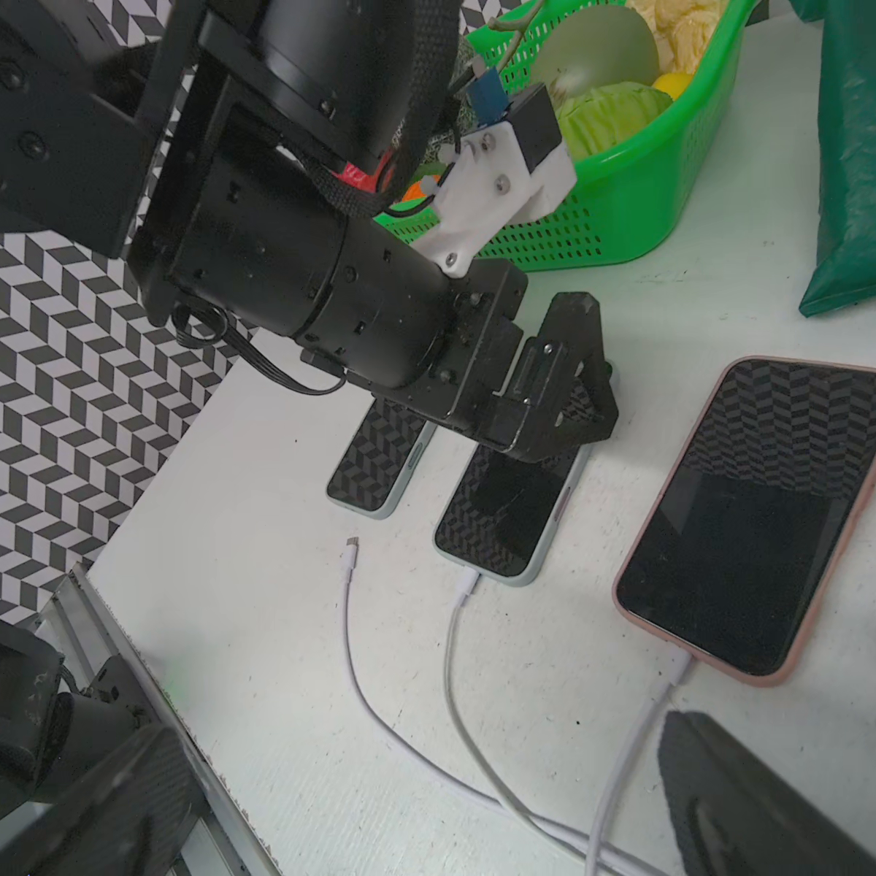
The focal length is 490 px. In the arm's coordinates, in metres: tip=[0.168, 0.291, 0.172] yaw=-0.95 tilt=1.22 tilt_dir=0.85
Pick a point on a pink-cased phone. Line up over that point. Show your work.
Pink-cased phone: pixel (755, 515)
Where the gripper would land: (586, 817)
Gap right in the image ≈ 0.103 m
Gap up in the image ≈ 0.101 m
Image right, in the arm's axes = (cos(yaw), sin(yaw)) = (cos(-0.95), sin(-0.95)) = (0.582, -0.813)
Image up, in the arm's axes = (-sin(yaw), cos(yaw)) = (0.813, 0.582)
Move = gap right * image right + gap up * image up = 0.103 * (0.582, -0.813) + 0.101 * (0.813, 0.582) = (0.142, -0.025) m
Goal = tip + move = (0.168, 0.291) + (0.142, -0.025) = (0.310, 0.266) m
Length of the move = sqrt(0.142^2 + (-0.025)^2) = 0.144 m
Already lined up (within 0.02 m)? 0.144 >= 0.02, so no
